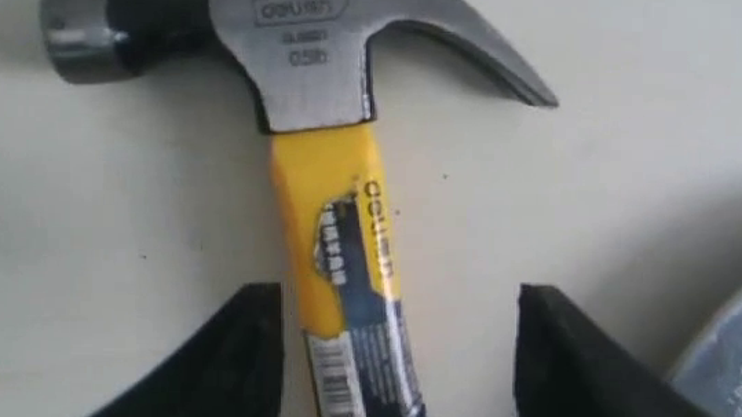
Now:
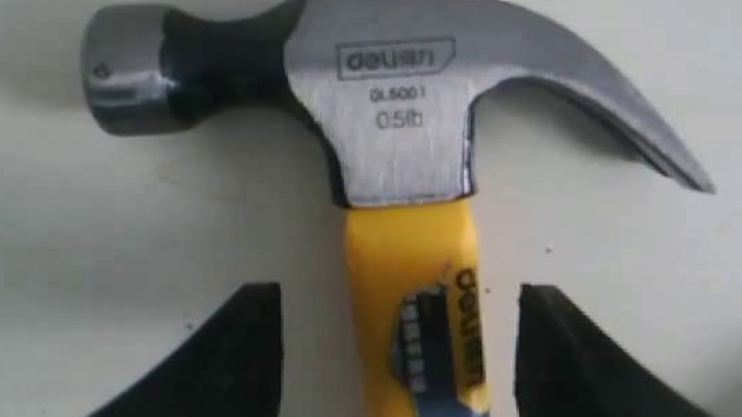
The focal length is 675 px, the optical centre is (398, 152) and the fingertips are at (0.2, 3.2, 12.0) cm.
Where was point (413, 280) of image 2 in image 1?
[328, 190]
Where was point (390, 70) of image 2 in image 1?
[297, 17]
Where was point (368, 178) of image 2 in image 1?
[285, 107]
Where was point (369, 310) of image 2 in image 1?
[293, 218]
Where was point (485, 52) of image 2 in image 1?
[373, 1]
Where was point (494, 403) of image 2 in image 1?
[405, 293]
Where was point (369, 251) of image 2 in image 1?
[290, 168]
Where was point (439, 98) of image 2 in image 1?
[339, 39]
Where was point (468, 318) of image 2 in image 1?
[376, 221]
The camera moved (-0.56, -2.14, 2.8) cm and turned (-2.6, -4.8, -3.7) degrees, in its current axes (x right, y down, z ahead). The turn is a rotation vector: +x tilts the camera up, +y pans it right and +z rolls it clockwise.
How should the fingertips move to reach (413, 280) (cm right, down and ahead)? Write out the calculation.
Same point in image 1: (328, 190)
Lens distortion: small
Corrected for the turn = (328, 190) rotated by (2.6, 4.8, 3.7) degrees = (384, 156)
Parallax in y = 156 − 280 = -124 px
Pixels from centre = 156 − 152 = 4 px
Depth = (focal length × move down − pixels from centre × move ahead) / parallax = (675 × (-2.14) − 4 × 2.8) / (-124) = (-1444.5 − 11.2) / (-124) = -1455.7 / (-124) = 11.7 cm
Right of the camera = (x − centre x) × depth / focal length = (413 − 398) × 11.7 / 675 = 0.3 cm
Down from the camera = (y − centre y) × depth / focal length = (280 − 152) × 11.7 / 675 = 2.2 cm
Offset = (right, down, depth) − fingertips = (0.3, 2.2, 11.7) − (0.2, 3.2, 12.0) = (0.1, -1.0, -0.3) cm
Between the fingers? maybe
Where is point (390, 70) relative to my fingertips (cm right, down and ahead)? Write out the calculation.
Same point in image 1: (297, 17)
Lens distortion: small
Corrected for the turn = (297, 17) rotated by (2.6, 4.8, 3.7) degrees = (363, -18)
Parallax in y = -18 − 70 = -88 px
Pixels from centre = -18 − 152 = -170 px
Depth = (focal length × move down − pixels from centre × move ahead) / parallax = (675 × (-2.14) − (-170) × 2.8) / (-88) = (-1444.5 − (-476)) / (-88) = -968.5 / (-88) = 11.0 cm
Right of the camera = (x − centre x) × depth / focal length = (390 − 398) × 11.0 / 675 = -0.1 cm
Down from the camera = (y − centre y) × depth / focal length = (70 − 152) × 11.0 / 675 = -1.3 cm
Offset = (right, down, depth) − fingertips = (-0.1, -1.3, 11.0) − (0.2, 3.2, 12.0) = (-0.3, -4.5, -1.0) cm
Between the fingers? no
